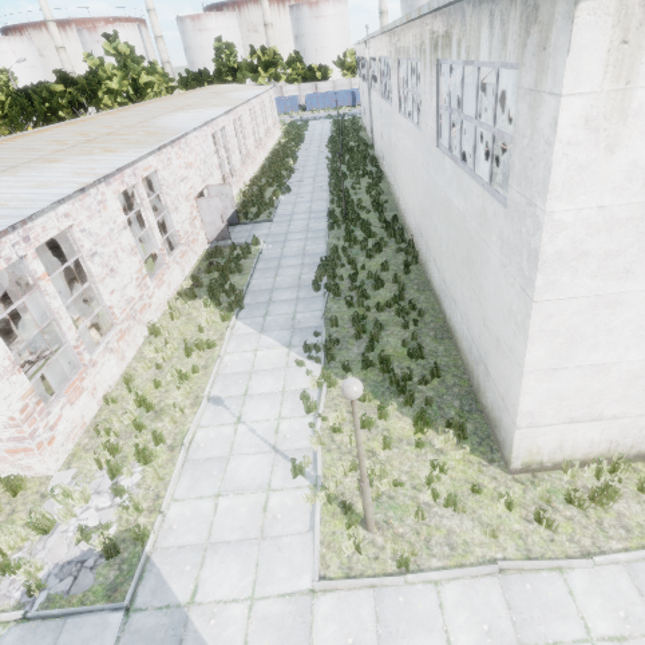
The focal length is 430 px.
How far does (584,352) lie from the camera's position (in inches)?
259

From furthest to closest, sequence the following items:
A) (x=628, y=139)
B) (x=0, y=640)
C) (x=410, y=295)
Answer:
(x=410, y=295) → (x=0, y=640) → (x=628, y=139)

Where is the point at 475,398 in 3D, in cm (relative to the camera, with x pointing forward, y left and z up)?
(1008, -372, -182)

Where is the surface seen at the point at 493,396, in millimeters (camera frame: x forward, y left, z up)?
(8706, -3590, -1552)

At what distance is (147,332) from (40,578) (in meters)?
8.09

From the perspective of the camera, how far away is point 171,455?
33.0 feet

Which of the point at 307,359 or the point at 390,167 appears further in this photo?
the point at 390,167

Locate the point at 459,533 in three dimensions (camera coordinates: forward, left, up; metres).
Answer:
(7.42, -2.44, -3.71)

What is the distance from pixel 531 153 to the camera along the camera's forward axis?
562 cm

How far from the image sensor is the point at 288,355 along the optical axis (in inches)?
500

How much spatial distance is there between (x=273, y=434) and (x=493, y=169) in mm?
7317

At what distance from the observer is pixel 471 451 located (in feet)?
28.9

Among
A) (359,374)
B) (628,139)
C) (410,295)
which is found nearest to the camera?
(628,139)

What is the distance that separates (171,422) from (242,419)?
1752 millimetres

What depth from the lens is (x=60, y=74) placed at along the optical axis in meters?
41.5

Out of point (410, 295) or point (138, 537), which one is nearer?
point (138, 537)

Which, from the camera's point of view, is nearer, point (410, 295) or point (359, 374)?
point (359, 374)

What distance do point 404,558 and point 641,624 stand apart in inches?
136

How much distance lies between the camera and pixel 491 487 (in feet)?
26.4

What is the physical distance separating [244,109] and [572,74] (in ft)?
106

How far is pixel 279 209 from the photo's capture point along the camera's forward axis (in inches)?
989

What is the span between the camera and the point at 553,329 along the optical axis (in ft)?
20.9

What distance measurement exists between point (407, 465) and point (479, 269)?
433 cm
